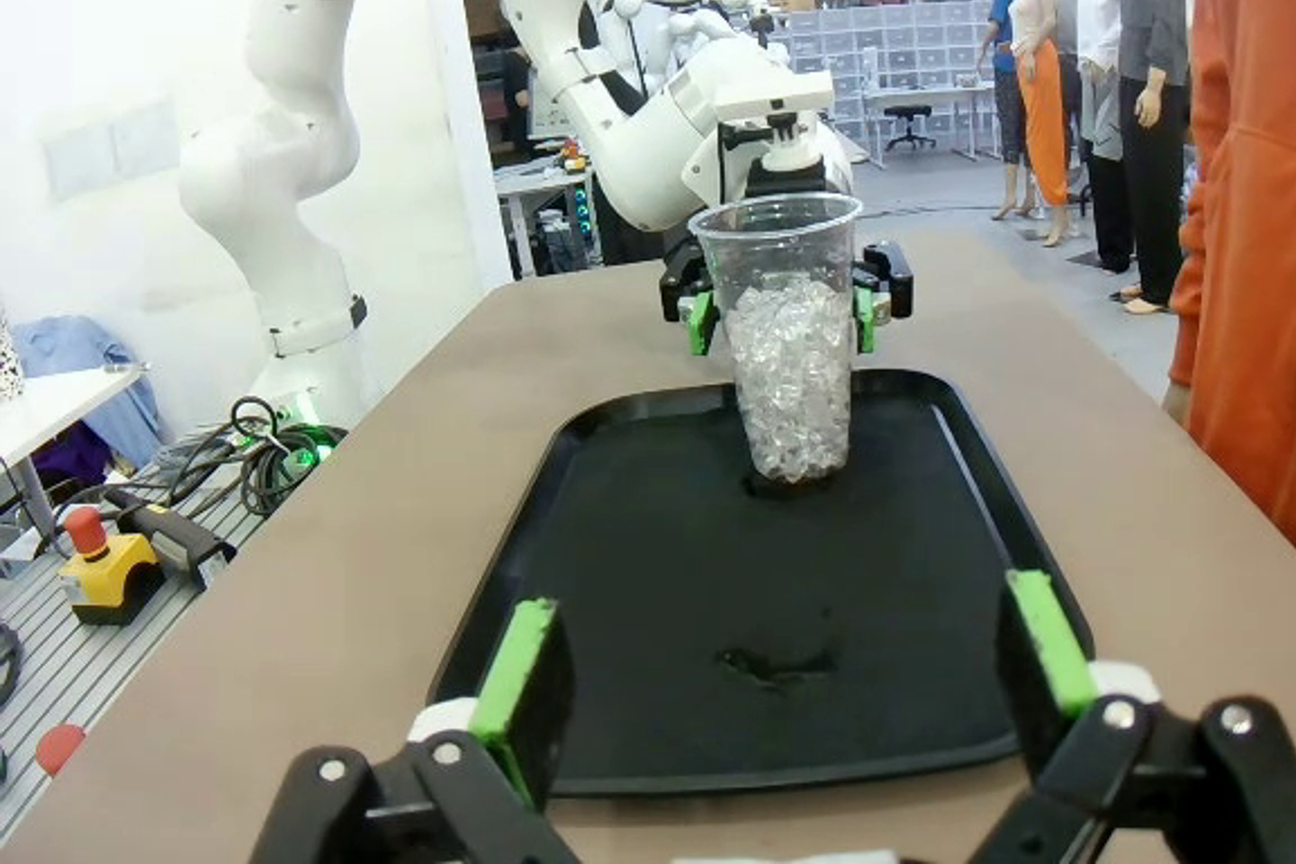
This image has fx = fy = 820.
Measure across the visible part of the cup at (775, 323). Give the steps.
Real size ~ 15.2 cm
Opposite edges: (775, 196), (775, 480)
Size in pixels = 480 - 196 = 284 px
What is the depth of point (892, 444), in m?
0.444
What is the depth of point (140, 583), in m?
0.605
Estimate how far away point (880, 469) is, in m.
0.423
